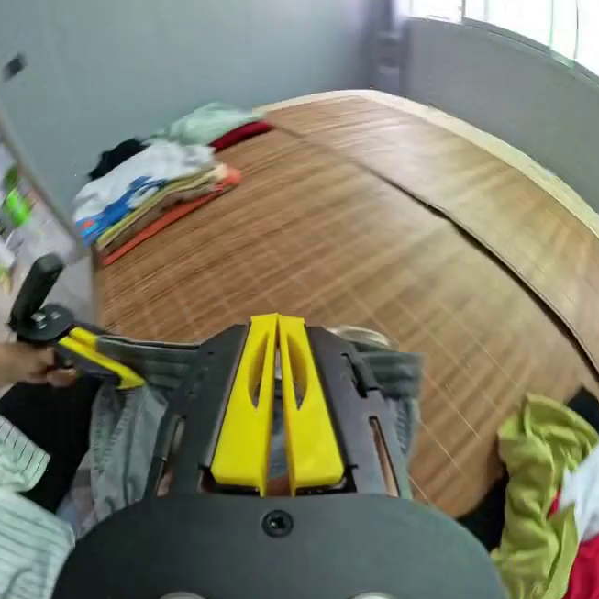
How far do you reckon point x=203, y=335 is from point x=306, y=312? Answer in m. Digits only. 0.184
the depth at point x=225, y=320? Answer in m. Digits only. 0.435
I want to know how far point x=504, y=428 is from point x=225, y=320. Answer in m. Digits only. 0.503
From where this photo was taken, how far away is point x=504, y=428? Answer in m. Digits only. 0.294
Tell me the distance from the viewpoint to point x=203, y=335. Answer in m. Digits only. 0.421
